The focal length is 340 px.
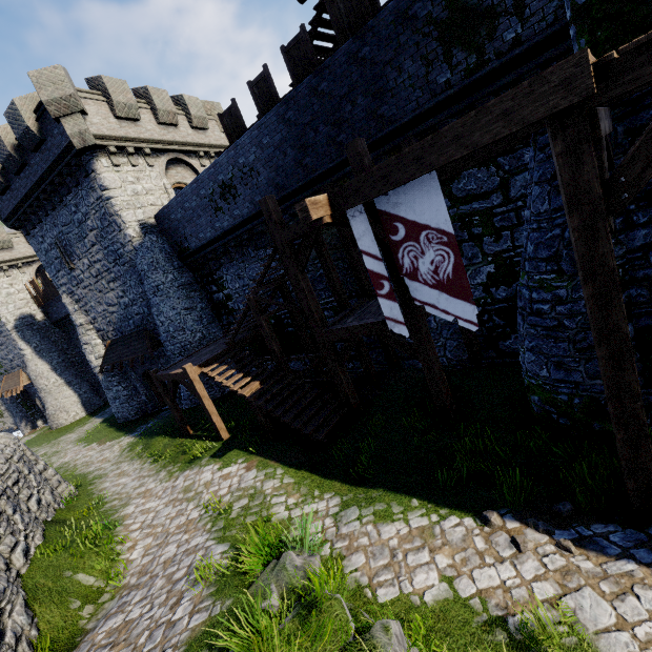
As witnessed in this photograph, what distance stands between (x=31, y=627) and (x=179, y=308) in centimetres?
1293

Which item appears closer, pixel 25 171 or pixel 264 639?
pixel 264 639

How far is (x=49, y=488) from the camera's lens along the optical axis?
11.7m

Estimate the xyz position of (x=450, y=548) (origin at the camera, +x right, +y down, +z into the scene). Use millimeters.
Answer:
(1985, 3542, 5378)

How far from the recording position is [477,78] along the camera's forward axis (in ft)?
25.9

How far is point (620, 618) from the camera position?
12.8 ft

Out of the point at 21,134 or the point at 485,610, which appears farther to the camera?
the point at 21,134

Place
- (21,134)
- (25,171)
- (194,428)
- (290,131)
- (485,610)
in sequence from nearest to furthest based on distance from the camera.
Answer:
(485,610), (290,131), (194,428), (21,134), (25,171)

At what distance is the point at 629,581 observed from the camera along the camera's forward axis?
4184 millimetres

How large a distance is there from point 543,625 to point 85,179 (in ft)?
72.5

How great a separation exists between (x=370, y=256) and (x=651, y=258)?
435cm

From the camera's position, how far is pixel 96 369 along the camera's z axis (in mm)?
22234

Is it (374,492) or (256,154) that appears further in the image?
(256,154)

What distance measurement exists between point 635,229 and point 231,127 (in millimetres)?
13787

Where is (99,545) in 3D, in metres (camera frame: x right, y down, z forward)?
(-6.01, 5.82, 8.87)

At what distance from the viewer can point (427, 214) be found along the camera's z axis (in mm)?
5425

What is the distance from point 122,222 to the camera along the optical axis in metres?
16.7

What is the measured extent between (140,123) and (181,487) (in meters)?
18.2

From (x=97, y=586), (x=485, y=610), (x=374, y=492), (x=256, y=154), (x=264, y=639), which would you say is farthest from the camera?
(x=256, y=154)

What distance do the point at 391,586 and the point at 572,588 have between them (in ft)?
7.88

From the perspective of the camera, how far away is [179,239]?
17320 mm

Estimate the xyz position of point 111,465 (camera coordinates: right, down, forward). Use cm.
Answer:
(-1013, 660, 1584)

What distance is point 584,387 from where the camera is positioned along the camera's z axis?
605 centimetres
